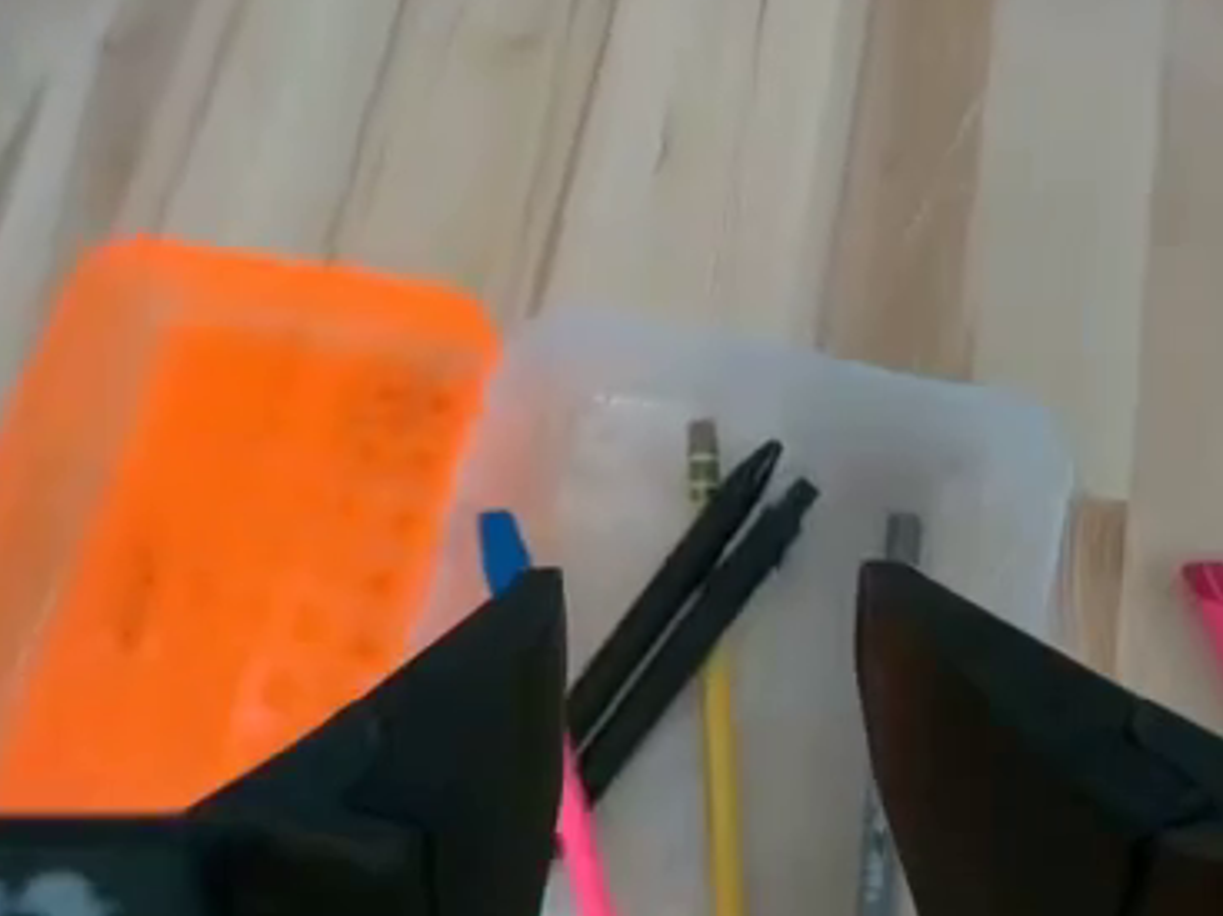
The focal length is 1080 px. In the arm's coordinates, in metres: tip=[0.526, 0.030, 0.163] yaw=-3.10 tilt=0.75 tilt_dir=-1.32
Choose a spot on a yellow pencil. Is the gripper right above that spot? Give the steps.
Yellow pencil: at (718, 771)
Where the gripper would land: (800, 759)
Offset right in the picture ≈ -0.019 m
Offset up in the picture ≈ -0.002 m
Picture right, in the arm's axes = (cos(yaw), sin(yaw)) = (cos(-3.10), sin(-3.10)) = (-0.999, -0.042)
Picture up, in the arm's axes = (-sin(yaw), cos(yaw)) = (0.042, -0.999)
Move = offset right × picture right + offset up × picture up = -0.019 × (-0.999, -0.042) + (-0.002) × (0.042, -0.999) = (0.019, 0.003) m
Target = tip + move = (0.526, 0.030) + (0.019, 0.003) = (0.545, 0.033) m
Distance to move = √(0.019² + 0.003²) = 0.019 m
Lined up (within 0.02 m)? 0.019 < 0.02, so yes
